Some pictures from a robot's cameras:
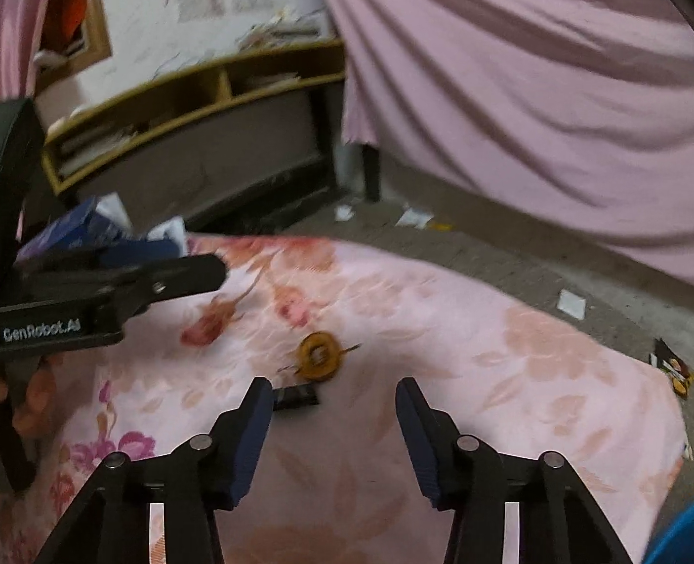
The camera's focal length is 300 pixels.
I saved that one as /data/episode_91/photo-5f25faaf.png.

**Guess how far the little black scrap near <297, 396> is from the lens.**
The scene depth at the little black scrap near <297, 396> is 14.0 cm.

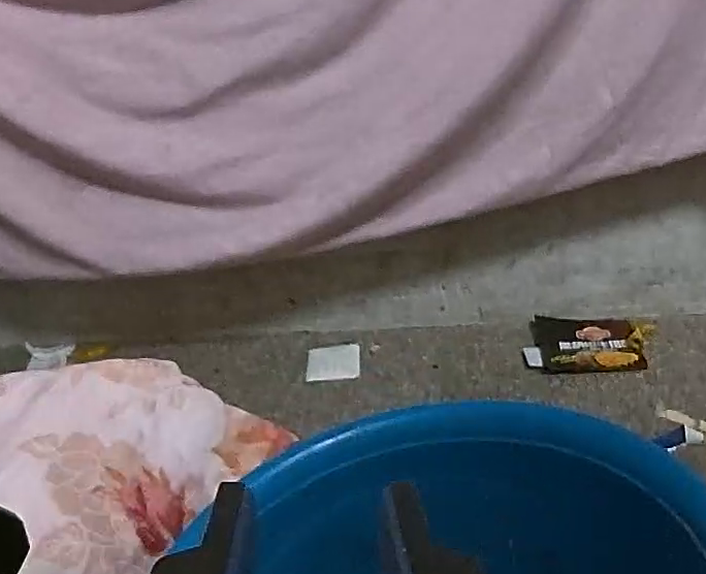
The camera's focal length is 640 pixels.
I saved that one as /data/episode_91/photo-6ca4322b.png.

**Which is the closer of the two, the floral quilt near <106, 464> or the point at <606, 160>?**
Between the floral quilt near <106, 464> and the point at <606, 160>, the one closer to the camera is the floral quilt near <106, 464>.

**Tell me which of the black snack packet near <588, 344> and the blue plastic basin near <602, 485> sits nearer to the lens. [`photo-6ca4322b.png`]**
Between the black snack packet near <588, 344> and the blue plastic basin near <602, 485>, the one that comes first in depth is the blue plastic basin.

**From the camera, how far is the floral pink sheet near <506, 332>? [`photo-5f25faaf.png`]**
The camera sees the floral pink sheet near <506, 332> at a depth of 14.9 cm.

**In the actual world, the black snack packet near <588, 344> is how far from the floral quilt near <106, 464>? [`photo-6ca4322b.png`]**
The direct distance between the black snack packet near <588, 344> and the floral quilt near <106, 464> works out to 95.2 cm.

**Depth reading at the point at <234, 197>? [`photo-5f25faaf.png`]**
The image puts the point at <234, 197> at a depth of 116.4 cm.

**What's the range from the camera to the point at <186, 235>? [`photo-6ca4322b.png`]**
The image puts the point at <186, 235> at a depth of 104.5 cm.

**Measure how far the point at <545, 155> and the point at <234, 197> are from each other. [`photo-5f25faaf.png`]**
Measured point to point, the point at <545, 155> and the point at <234, 197> are 111.5 cm apart.

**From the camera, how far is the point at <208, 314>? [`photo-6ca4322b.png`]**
As far as I can tell, the point at <208, 314> is 125.6 cm from the camera.

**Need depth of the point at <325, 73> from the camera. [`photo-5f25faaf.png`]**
The camera is separated from the point at <325, 73> by 90.2 cm.

